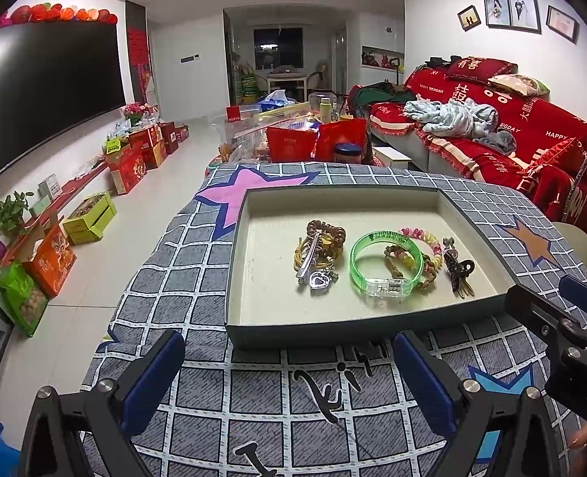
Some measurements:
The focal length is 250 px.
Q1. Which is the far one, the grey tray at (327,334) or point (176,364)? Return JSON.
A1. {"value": "grey tray at (327,334)"}

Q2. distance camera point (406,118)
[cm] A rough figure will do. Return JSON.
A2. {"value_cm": 165}

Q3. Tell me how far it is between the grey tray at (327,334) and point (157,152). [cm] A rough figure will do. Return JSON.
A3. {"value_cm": 262}

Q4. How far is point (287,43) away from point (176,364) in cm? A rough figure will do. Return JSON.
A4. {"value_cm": 607}

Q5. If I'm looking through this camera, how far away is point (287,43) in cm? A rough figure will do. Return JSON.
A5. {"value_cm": 430}

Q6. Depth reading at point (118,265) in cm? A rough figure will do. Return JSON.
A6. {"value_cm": 108}

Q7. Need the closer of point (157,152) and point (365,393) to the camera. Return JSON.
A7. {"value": "point (365,393)"}

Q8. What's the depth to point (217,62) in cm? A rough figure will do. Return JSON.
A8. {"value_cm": 359}

